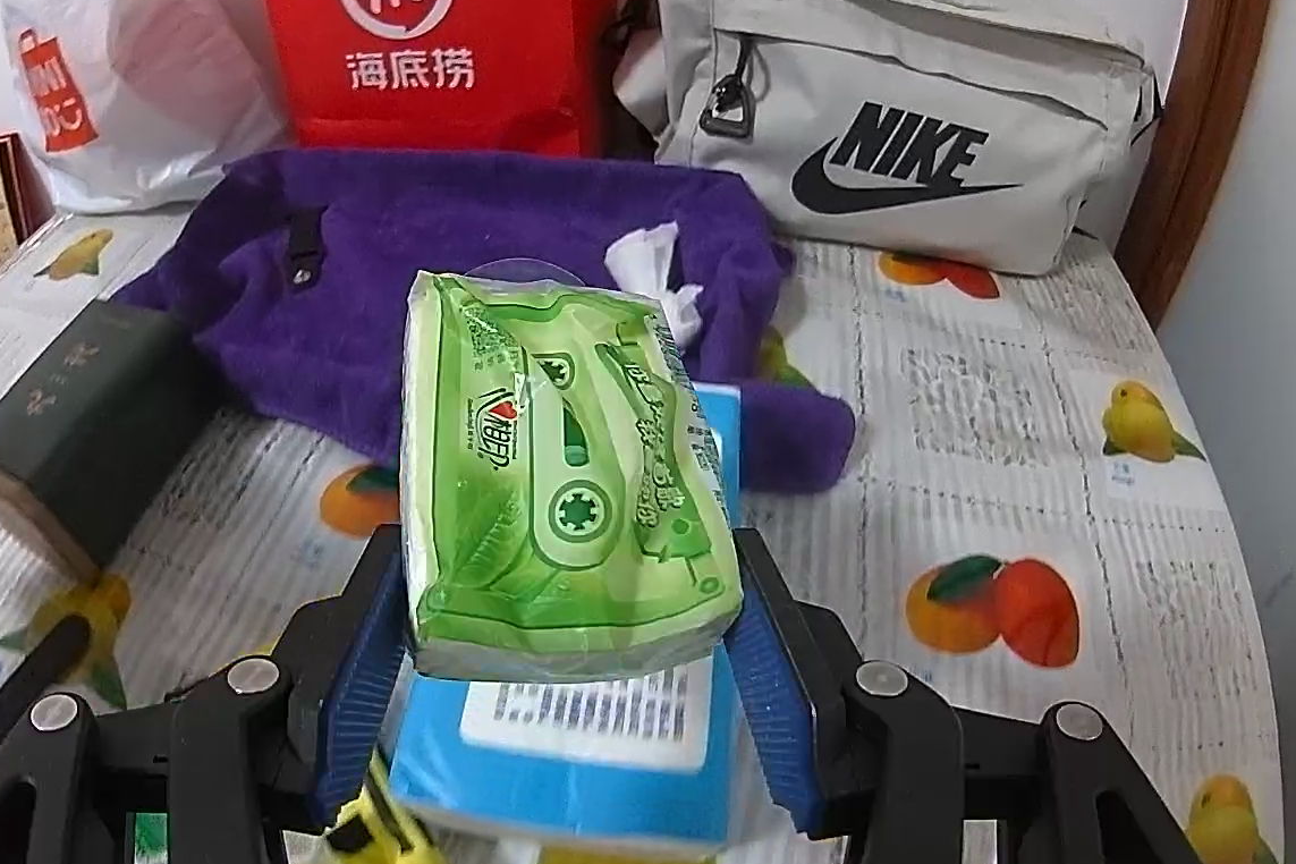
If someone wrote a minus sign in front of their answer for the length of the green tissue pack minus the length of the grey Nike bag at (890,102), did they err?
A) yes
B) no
B
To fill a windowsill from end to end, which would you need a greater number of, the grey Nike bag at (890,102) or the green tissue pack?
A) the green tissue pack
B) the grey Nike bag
A
